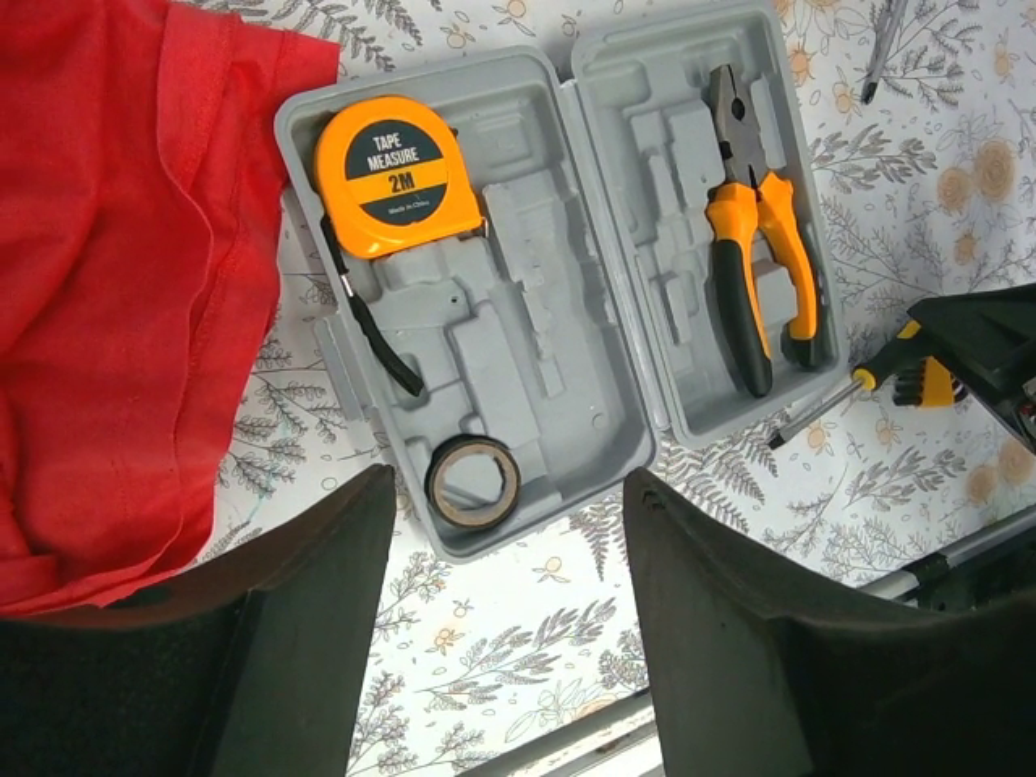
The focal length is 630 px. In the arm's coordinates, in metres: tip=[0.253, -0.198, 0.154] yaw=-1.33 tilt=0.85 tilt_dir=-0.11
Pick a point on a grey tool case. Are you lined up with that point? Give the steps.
Grey tool case: pixel (559, 332)
Where the gripper would land if lowered vertically: (398, 413)
Gap right in the picture ≈ 0.076 m
Gap up in the picture ≈ 0.035 m
Picture right, in the arm's axes = (cos(yaw), sin(yaw)) = (cos(-1.33), sin(-1.33)) = (0.238, -0.971)
Picture up, in the arm's axes = (-sin(yaw), cos(yaw)) = (0.971, 0.238)
Move = gap right · picture right + gap up · picture up = 0.076 · (0.238, -0.971) + 0.035 · (0.971, 0.238) = (0.052, -0.065) m
Goal = tip + move = (0.253, -0.198) + (0.052, -0.065) = (0.305, -0.263) m
Length of the move = √(0.052² + (-0.065)²) = 0.083 m
Lined up (within 0.02 m)? 0.083 ≥ 0.02, so no
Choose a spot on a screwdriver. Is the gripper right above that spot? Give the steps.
Screwdriver: pixel (904, 348)
Where the gripper would land if lowered vertically: (398, 413)
Gap right in the picture ≈ 0.294 m
Gap up in the picture ≈ 0.028 m
Picture right, in the arm's axes = (cos(yaw), sin(yaw)) = (cos(-1.33), sin(-1.33)) = (0.238, -0.971)
Picture up, in the arm's axes = (-sin(yaw), cos(yaw)) = (0.971, 0.238)
Move = gap right · picture right + gap up · picture up = 0.294 · (0.238, -0.971) + 0.028 · (0.971, 0.238) = (0.097, -0.279) m
Goal = tip + move = (0.253, -0.198) + (0.097, -0.279) = (0.350, -0.477) m
Length of the move = √(0.097² + (-0.279)²) = 0.295 m
Lined up (within 0.02 m)? 0.295 ≥ 0.02, so no
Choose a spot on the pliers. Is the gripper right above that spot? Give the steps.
Pliers: pixel (753, 195)
Where the gripper would land if lowered vertically: (398, 413)
Gap right in the picture ≈ 0.172 m
Gap up in the picture ≈ 0.103 m
Picture right, in the arm's axes = (cos(yaw), sin(yaw)) = (cos(-1.33), sin(-1.33)) = (0.238, -0.971)
Picture up, in the arm's axes = (-sin(yaw), cos(yaw)) = (0.971, 0.238)
Move = gap right · picture right + gap up · picture up = 0.172 · (0.238, -0.971) + 0.103 · (0.971, 0.238) = (0.141, -0.142) m
Goal = tip + move = (0.253, -0.198) + (0.141, -0.142) = (0.394, -0.340) m
Length of the move = √(0.141² + (-0.142)²) = 0.200 m
Lined up (within 0.02 m)? 0.200 ≥ 0.02, so no
